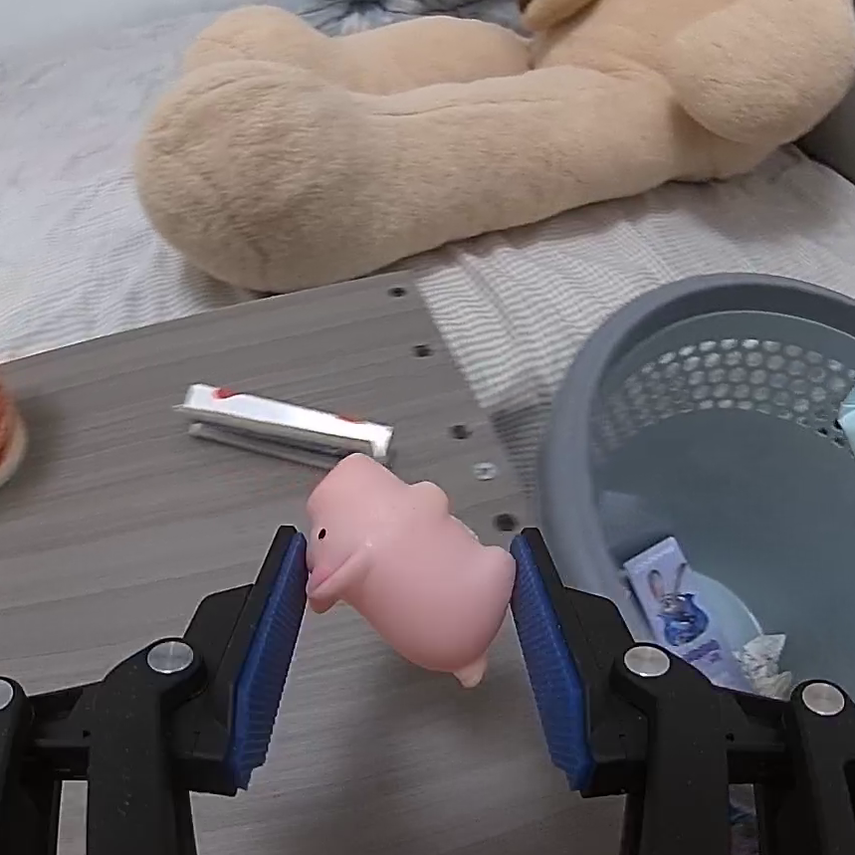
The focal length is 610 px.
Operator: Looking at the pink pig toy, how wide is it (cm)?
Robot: 2.9
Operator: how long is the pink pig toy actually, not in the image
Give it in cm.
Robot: 4.1
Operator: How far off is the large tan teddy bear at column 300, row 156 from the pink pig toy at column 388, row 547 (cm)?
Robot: 31.5
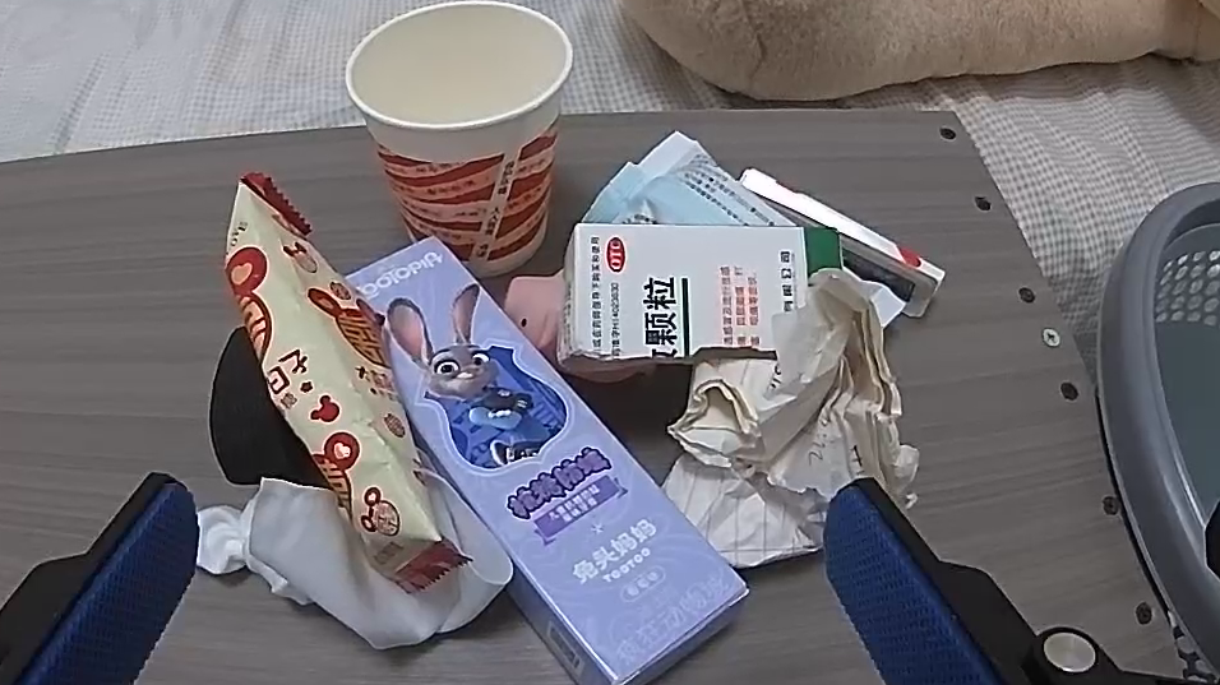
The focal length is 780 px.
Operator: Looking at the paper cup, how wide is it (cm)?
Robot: 6.0
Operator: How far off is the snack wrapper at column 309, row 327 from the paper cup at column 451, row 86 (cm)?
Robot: 11.5
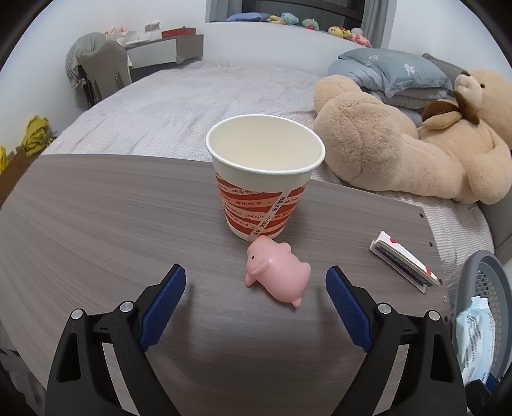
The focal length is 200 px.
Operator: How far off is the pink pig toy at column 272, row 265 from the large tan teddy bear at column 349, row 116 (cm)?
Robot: 25.9
